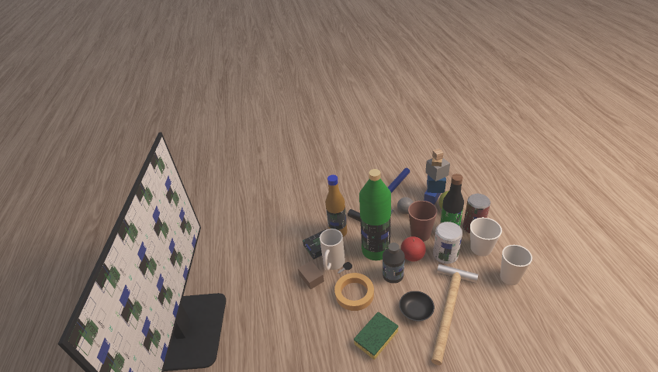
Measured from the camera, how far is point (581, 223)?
4.320 ft

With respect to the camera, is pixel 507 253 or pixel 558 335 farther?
pixel 507 253

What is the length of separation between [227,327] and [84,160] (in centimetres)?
114.0

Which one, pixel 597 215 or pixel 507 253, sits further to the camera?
pixel 597 215

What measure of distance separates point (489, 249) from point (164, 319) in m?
0.90

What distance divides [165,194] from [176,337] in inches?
15.30

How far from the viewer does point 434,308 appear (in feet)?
3.65

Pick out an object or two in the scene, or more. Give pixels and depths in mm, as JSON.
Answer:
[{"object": "sponge", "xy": [375, 335], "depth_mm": 1064}, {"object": "hammer", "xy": [449, 308], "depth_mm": 1105}, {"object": "ball", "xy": [404, 204], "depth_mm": 1374}, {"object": "block", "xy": [311, 274], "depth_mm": 1215}]

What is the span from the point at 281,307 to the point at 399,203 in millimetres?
508

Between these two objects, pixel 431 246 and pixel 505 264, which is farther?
pixel 431 246

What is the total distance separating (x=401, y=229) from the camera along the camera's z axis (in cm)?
136.0

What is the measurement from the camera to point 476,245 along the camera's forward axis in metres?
1.23

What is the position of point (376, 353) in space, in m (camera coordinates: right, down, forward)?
(0.117, 0.411, 1.032)

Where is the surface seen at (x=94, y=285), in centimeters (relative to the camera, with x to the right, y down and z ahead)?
(-40.3, 17.1, 72.1)

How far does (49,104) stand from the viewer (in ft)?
7.36

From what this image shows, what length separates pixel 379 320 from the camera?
3.589 feet

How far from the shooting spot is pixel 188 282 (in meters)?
1.27

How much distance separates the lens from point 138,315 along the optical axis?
2.829ft
